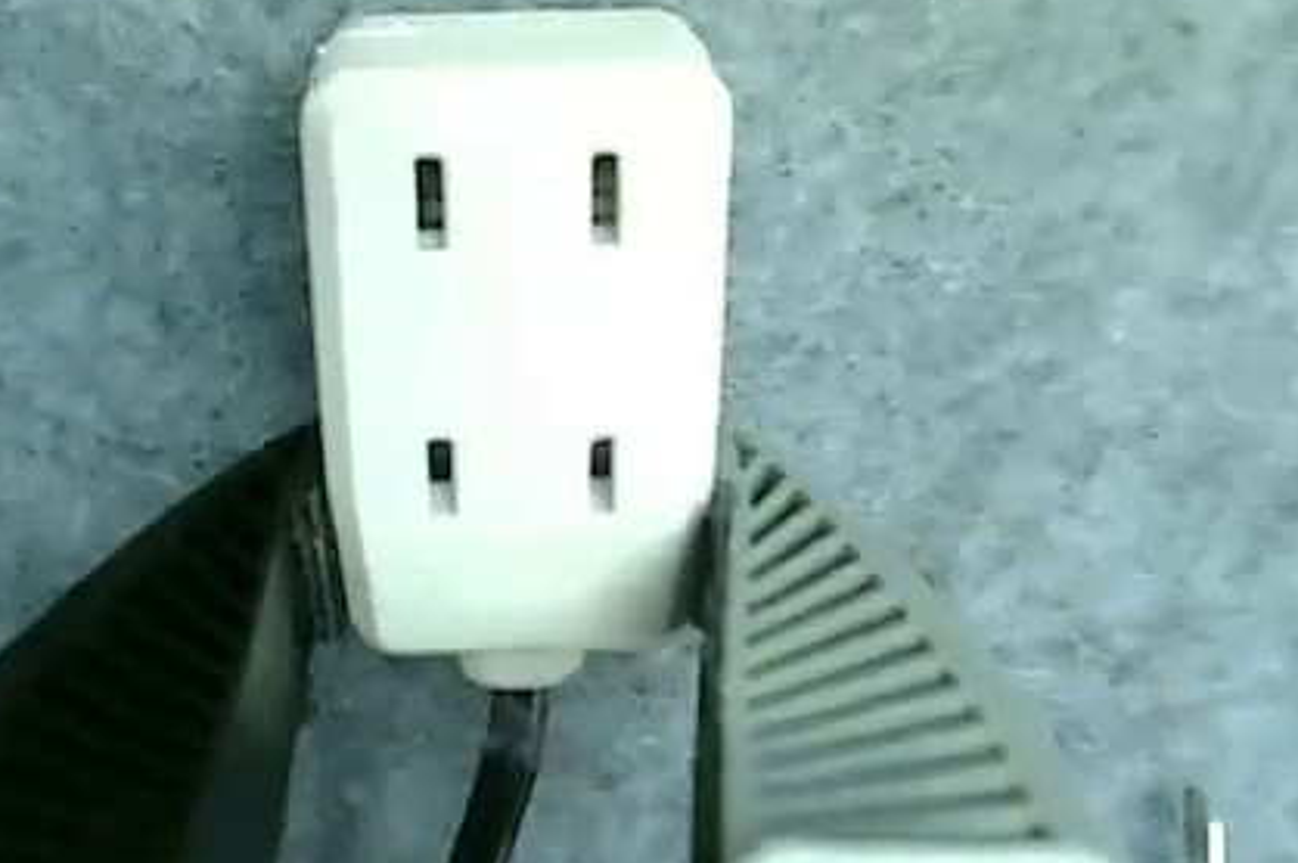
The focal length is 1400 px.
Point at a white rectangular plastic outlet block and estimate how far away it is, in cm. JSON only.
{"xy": [513, 169], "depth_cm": 10.7}
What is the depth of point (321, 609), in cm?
12.5
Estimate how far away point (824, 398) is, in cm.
14.2
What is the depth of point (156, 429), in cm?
14.4
